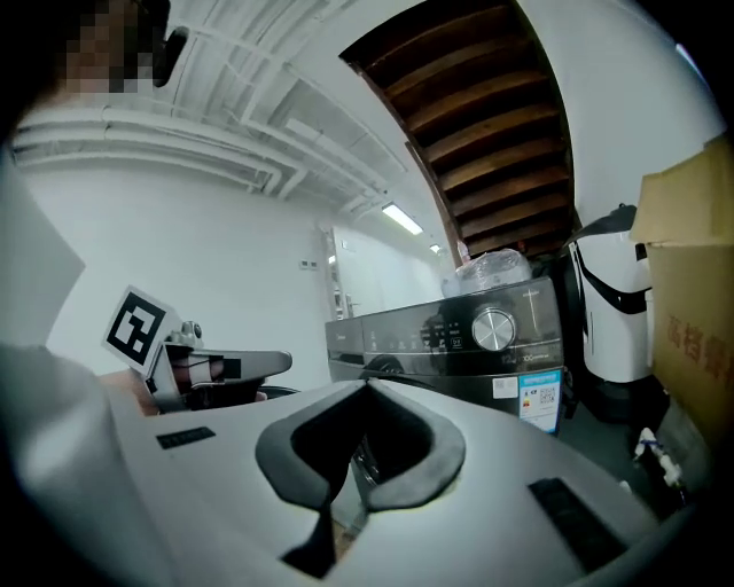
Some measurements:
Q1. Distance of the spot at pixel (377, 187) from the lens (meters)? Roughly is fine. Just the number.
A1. 1.9

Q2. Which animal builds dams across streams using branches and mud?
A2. The beaver

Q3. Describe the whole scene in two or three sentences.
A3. A wide-angle view shows a white-walled room with exposed white pipes along the ceiling and the underside of a wooden staircase overhead. A dark front-loading appliance with a round silver knob stands in the middle, with a white and black object and a cardboard box to its right. Pale gripper parts with dark fingertips fill the foreground, and another gripper with a square black-and-white marker is on the left.

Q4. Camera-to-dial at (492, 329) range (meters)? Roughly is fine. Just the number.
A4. 0.2

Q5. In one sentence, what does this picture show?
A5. It shows a gripper's view of a dark appliance in a white room, with wooden stairs above and a cardboard box to the right.

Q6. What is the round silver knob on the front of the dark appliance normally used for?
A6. It is normally turned to choose a setting or programme.

